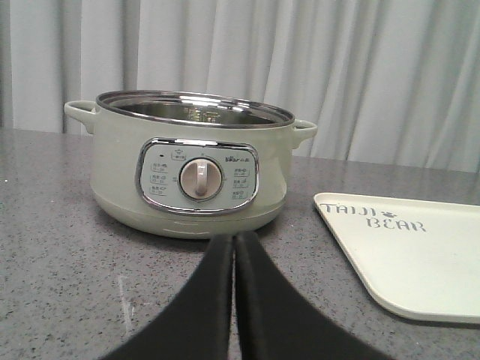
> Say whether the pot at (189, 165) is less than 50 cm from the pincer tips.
yep
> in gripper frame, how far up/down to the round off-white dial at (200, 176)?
down 6.3 cm
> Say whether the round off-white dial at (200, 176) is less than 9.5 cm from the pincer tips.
nope
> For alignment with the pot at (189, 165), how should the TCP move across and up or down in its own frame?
left 3.5 cm, then down 5.6 cm
